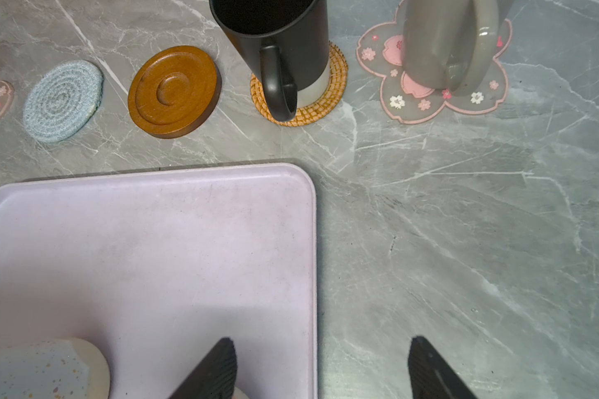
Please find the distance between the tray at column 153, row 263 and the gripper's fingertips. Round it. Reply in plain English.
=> 24 centimeters.
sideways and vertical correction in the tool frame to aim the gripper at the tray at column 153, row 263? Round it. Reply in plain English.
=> To line the gripper up with the tray at column 153, row 263 in its own frame, it should move 16 centimeters left and 9 centimeters down.
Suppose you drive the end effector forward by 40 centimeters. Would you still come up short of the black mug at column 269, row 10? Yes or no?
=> no
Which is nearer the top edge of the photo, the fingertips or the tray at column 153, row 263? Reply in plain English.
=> The tray at column 153, row 263 is nearer the top of the photo than the fingertips.
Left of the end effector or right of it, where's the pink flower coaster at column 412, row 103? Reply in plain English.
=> The pink flower coaster at column 412, row 103? right.
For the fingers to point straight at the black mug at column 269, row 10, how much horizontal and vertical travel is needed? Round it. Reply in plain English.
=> The move is 4 centimeters left and 11 centimeters up.
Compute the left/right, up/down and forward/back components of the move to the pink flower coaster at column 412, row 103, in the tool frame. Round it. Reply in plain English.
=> The fingertips will meet the pink flower coaster at column 412, row 103 after a gripper-frame move of 9 centimeters right, 4 centimeters up and 22 centimeters forward.
